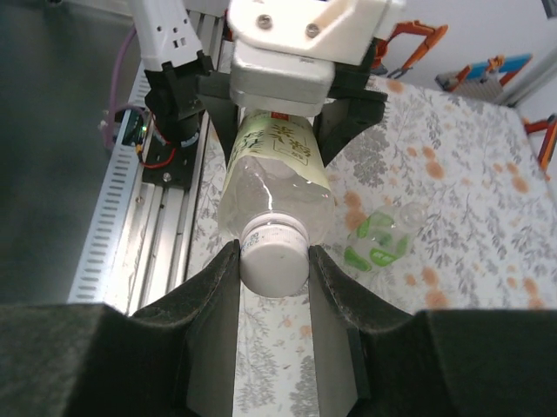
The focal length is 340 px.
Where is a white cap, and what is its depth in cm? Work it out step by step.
Position in the image: (273, 239)
Opposite edges: (274, 213), (274, 297)
Size in pixels = 297 - 213 = 84 px
True size ≈ 3.6 cm
Distance = focal length × true size / size in pixels = 340 × 3.6 / 84 = 14.6 cm
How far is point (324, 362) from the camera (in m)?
0.102
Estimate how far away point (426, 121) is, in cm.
71.8
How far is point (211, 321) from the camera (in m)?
0.082
